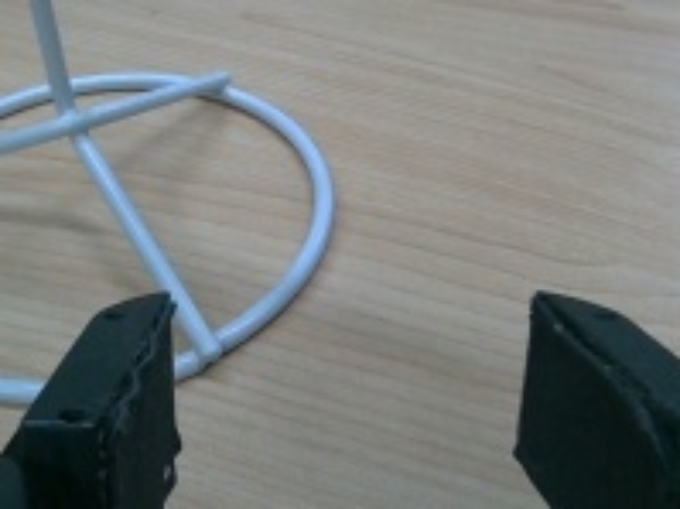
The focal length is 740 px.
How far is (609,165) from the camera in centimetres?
23.4

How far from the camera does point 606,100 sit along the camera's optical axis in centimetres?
25.9

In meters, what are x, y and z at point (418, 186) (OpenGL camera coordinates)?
(0.023, 0.020, -0.224)

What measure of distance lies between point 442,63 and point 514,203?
77 mm

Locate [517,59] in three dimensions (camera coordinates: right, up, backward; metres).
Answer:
(0.063, 0.069, -0.276)

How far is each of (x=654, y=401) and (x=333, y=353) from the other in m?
0.109

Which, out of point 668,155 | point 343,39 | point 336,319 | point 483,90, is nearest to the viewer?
point 336,319

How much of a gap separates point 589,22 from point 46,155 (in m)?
0.208

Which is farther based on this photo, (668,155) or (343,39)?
(343,39)

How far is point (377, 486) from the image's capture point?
0.505 ft

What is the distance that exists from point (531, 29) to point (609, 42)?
2.9 cm

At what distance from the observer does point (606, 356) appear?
0.085 metres

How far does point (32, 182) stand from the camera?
221 mm

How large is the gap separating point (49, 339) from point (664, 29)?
249 mm

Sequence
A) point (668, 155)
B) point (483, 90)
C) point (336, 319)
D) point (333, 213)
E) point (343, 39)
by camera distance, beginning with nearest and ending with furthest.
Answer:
1. point (336, 319)
2. point (333, 213)
3. point (668, 155)
4. point (483, 90)
5. point (343, 39)

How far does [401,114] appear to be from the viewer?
251 millimetres

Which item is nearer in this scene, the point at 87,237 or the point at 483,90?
the point at 87,237

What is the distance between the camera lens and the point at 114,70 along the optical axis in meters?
0.267

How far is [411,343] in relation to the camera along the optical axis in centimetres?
18.2

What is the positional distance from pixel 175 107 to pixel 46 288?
0.086 m

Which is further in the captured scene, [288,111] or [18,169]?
[288,111]

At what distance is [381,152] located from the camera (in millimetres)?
235

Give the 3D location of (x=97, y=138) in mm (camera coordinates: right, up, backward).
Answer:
(-79, 37, -237)
